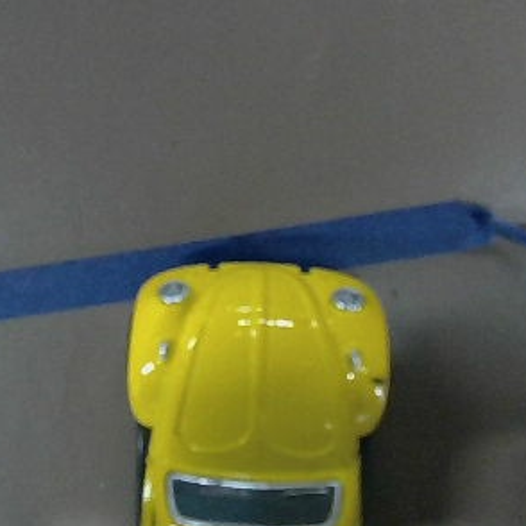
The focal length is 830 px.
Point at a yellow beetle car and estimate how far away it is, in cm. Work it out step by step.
Position in the image: (258, 360)
Opposite edges: (142, 503), (360, 503)
Size in pixels = 360 - 142 = 218 px
Physical size ≈ 4.0 cm
Depth = focal length × physical size / size in pixels = 830 × 4.0 / 218 = 15.2 cm
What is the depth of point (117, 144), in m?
0.169
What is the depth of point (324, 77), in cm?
16.5
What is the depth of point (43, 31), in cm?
16.6
